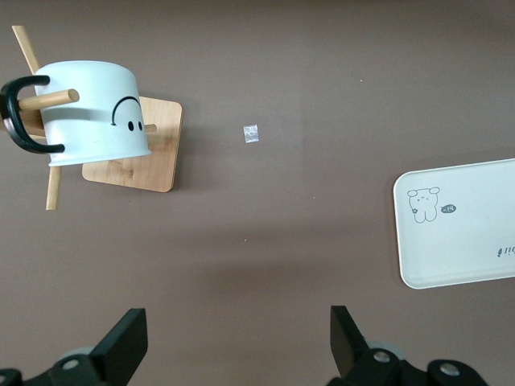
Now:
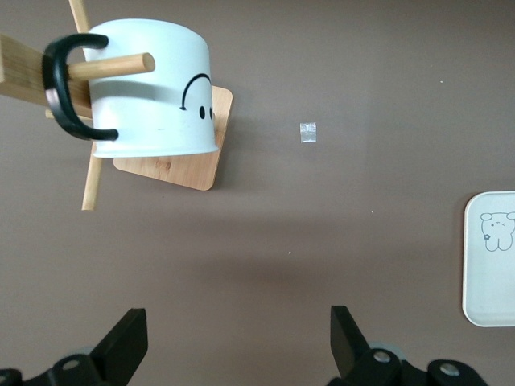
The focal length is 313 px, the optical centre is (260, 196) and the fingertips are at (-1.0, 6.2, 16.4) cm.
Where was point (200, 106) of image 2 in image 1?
[128, 121]
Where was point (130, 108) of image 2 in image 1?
[72, 127]
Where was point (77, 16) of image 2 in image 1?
[29, 58]
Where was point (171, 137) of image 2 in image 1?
[106, 146]
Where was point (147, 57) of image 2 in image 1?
[72, 92]
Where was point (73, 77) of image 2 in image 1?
[23, 108]
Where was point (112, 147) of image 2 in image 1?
[61, 157]
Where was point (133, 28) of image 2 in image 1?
[67, 68]
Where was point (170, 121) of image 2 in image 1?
[103, 135]
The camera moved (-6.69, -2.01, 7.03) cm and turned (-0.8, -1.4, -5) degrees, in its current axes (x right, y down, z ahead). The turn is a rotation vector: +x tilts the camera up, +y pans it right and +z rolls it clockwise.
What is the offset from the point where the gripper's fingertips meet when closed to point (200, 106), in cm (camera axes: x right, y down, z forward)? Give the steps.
Same point in image 1: (128, 121)
Lens distortion: small
Corrected for the turn = (128, 121) rotated by (0.8, 1.4, 5) degrees = (144, 106)
Parallax in x = 144 − 200 = -56 px
Pixels from centre = 144 − 260 = -116 px
Depth = (focal length × move right − pixels from centre × move ahead) ÷ parallax = (313 × (-6.69) − (-116) × 7.03) ÷ (-56) = (-2093.97 − (-815.48)) ÷ (-56) = -1278.49 ÷ (-56) = 22.8 cm
Right of the camera = (x − centre x) × depth ÷ focal length = (200 − 260) × 22.8 ÷ 313 = -4.4 cm
Down from the camera = (y − centre y) × depth ÷ focal length = (106 − 196) × 22.8 ÷ 313 = -6.6 cm
From the fingertips = (right, down, depth) − fingertips = (-4.4, -6.6, 22.8) − (-1.0, 6.2, 16.4) = (-3.4, -12.8, 6.4) cm
Would closing now pinch that exact spot? no
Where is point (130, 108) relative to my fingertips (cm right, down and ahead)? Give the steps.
Same point in image 1: (72, 127)
Lens distortion: small
Corrected for the turn = (72, 127) rotated by (0.8, 1.4, 5) degrees = (88, 108)
Parallax in x = 88 − 130 = -42 px
Pixels from centre = 88 − 260 = -172 px
Depth = (focal length × move right − pixels from centre × move ahead) ÷ parallax = (313 × (-6.69) − (-172) × 7.03) ÷ (-42) = (-2093.97 − (-1209.16)) ÷ (-42) = -884.81 ÷ (-42) = 21.1 cm
Right of the camera = (x − centre x) × depth ÷ focal length = (130 − 260) × 21.1 ÷ 313 = -8.8 cm
Down from the camera = (y − centre y) × depth ÷ focal length = (108 − 196) × 21.1 ÷ 313 = -5.9 cm
From the fingertips = (right, down, depth) − fingertips = (-8.8, -5.9, 21.1) − (-1.0, 6.2, 16.4) = (-7.8, -12.1, 4.7) cm
Would closing now pinch that exact spot? no
